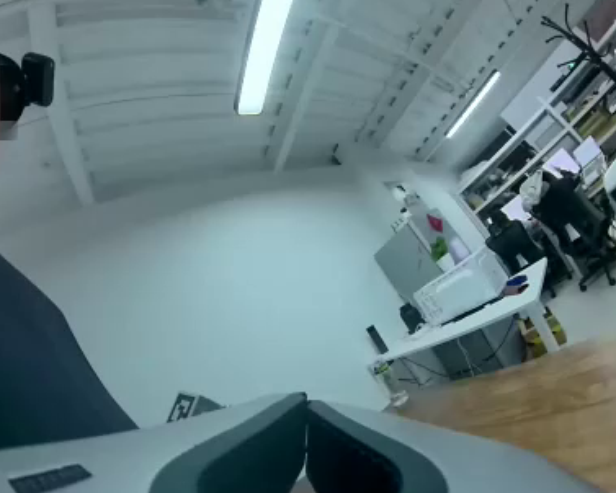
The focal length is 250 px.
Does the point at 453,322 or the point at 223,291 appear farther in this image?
the point at 223,291

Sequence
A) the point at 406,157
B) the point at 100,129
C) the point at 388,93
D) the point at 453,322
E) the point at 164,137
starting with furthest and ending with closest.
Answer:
the point at 406,157 → the point at 388,93 → the point at 164,137 → the point at 100,129 → the point at 453,322

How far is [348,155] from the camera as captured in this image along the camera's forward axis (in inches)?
114.22

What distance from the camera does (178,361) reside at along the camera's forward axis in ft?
4.159

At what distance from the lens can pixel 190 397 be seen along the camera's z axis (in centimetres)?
29.5

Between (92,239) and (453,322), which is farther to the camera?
(92,239)

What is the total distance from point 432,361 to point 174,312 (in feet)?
6.643

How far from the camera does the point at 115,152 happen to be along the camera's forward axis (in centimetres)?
160.9

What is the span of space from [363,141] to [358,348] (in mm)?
2637

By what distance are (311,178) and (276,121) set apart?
2.243 feet

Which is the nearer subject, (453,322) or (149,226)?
(453,322)

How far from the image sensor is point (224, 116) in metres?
1.948

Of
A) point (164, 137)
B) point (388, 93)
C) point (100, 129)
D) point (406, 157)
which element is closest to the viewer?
point (100, 129)

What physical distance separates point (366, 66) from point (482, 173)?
2.759 meters

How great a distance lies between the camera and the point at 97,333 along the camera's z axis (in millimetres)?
1172

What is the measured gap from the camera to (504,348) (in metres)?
1.462

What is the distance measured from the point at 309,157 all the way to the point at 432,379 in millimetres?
2645

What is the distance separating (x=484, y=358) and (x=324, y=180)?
7.460 feet

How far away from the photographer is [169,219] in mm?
1797

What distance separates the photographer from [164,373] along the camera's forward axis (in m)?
1.201

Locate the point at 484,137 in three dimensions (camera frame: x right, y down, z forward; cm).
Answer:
(350.6, -227.2, 421.8)

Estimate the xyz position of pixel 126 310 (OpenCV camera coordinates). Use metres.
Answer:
(-1.148, 0.380, 1.318)

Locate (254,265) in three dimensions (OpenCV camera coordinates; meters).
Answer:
(-0.403, 0.136, 1.814)
